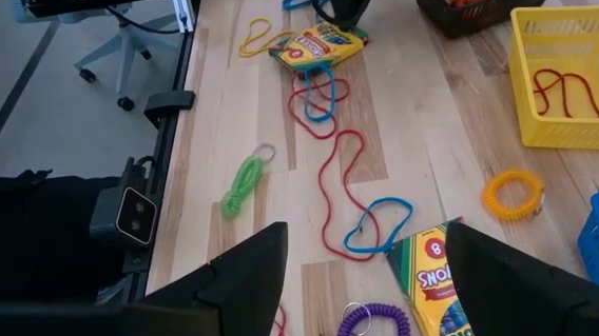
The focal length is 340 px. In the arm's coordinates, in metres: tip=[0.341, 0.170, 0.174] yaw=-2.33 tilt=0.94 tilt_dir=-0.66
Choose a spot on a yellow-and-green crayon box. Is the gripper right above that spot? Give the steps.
Yellow-and-green crayon box: at (316, 44)
Going straight down, the gripper lands at: (379, 330)
Gap right in the picture ≈ -0.057 m
Gap up in the picture ≈ 0.330 m
Picture right, in the arm's axes = (cos(yaw), sin(yaw)) = (cos(-2.33), sin(-2.33)) = (-0.688, -0.725)
Picture up, in the arm's axes = (-sin(yaw), cos(yaw)) = (0.725, -0.688)
Move = gap right × picture right + gap up × picture up = -0.057 × (-0.688, -0.725) + 0.330 × (0.725, -0.688) = (0.278, -0.186) m
Target = tip + move = (0.341, 0.170) + (0.278, -0.186) = (0.619, -0.016) m
Distance to move = √(0.278² + (-0.186)²) = 0.334 m
Lined up (within 0.02 m)? 0.334 ≥ 0.02, so no
